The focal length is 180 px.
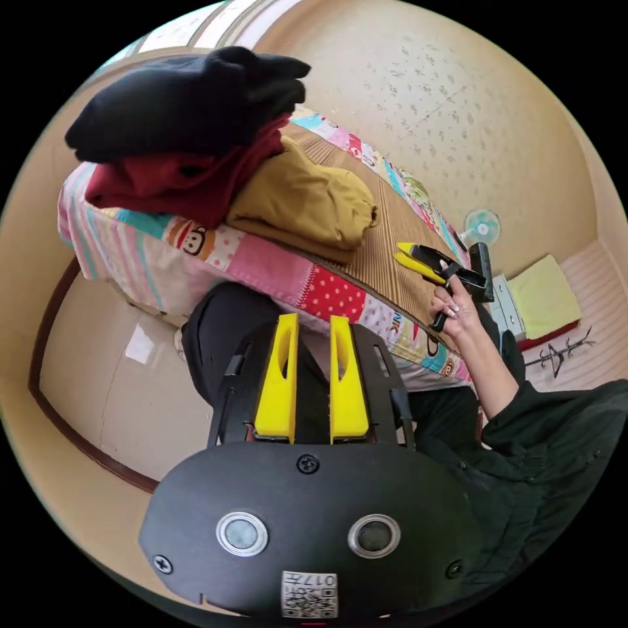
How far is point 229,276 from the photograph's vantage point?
357 mm

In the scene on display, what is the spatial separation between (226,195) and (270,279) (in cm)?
20.1

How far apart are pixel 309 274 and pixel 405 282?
0.422 m

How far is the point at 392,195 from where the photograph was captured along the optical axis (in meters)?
1.077

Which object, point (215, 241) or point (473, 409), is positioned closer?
point (215, 241)

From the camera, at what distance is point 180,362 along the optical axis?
0.884 meters

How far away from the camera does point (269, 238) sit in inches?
15.49

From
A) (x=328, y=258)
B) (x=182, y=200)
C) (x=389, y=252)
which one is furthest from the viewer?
(x=389, y=252)

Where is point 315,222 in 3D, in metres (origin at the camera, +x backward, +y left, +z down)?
(-0.379, 0.005, -0.220)

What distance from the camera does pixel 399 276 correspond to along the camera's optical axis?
25.18 inches

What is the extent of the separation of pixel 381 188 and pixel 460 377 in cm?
124.4

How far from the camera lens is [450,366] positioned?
678mm

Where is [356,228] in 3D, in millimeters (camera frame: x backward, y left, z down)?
(-409, -95, -225)

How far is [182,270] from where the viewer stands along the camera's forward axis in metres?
0.354

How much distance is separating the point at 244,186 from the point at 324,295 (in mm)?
312

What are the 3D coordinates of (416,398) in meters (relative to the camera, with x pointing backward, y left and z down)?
(-0.844, -0.522, 0.409)

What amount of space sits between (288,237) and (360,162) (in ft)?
4.139

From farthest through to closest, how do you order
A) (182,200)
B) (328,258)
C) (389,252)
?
(389,252)
(328,258)
(182,200)

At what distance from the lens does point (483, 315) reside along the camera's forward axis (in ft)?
2.981

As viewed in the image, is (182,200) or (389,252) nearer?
(182,200)

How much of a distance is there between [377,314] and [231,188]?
18.78 inches

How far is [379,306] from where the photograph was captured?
20.37 inches

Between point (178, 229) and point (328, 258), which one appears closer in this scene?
point (178, 229)
